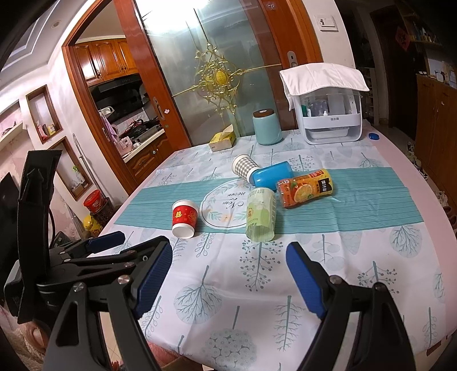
Query: Looking at this photo directly, which side of the picture is the white appliance at (322, 93) on, left or right?
Result: right
Query: Suppose a depth sensor's output is colored so far things are bright and near things are dark. Which of the teal canister at (267, 128) or the pale green cup at (260, 213) shows up brighter?
Result: the teal canister
